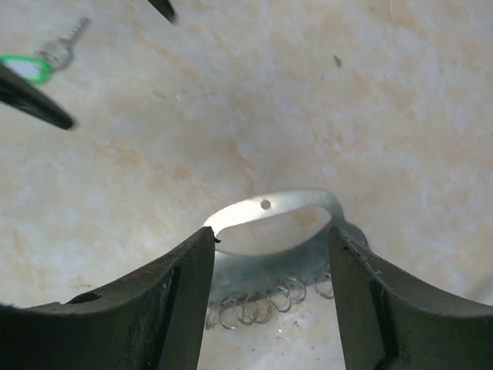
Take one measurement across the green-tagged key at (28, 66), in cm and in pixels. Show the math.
True size ≈ 4.3 cm
Opposite edges: (5, 55), (49, 77)
Size in pixels = √((49 - 5)² + (77 - 55)²) = 49 px
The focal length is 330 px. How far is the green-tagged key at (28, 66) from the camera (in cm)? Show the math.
Depth = focal length × true size / size in pixels = 330 × 4.3 / 49 = 29.0 cm
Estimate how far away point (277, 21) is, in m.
0.30
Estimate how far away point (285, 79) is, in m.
0.30
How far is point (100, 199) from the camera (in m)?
0.28
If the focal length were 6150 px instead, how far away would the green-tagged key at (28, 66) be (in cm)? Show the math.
Depth = focal length × true size / size in pixels = 6150 × 4.3 / 49 = 539.7 cm
